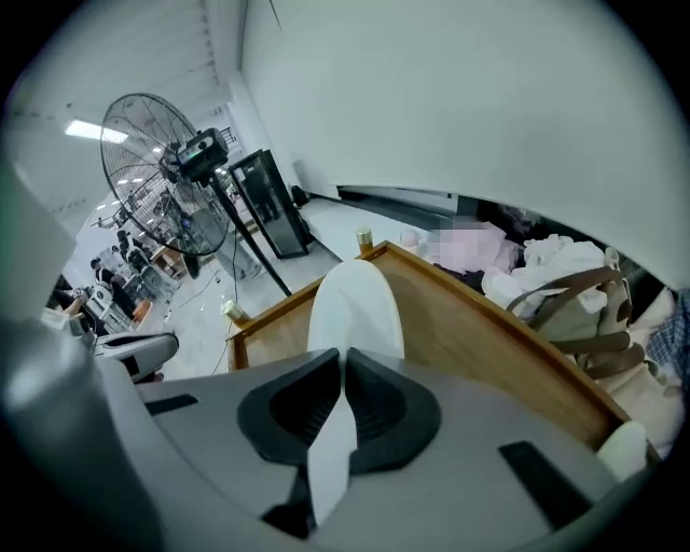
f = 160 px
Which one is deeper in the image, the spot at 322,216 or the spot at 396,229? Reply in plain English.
Given the spot at 396,229 and the spot at 322,216, the farther one from the lens is the spot at 322,216.
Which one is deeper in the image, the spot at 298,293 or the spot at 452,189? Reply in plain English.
Given the spot at 452,189 and the spot at 298,293, the farther one from the lens is the spot at 452,189.
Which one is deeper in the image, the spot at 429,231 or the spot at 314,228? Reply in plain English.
Given the spot at 314,228 and the spot at 429,231, the farther one from the lens is the spot at 314,228.
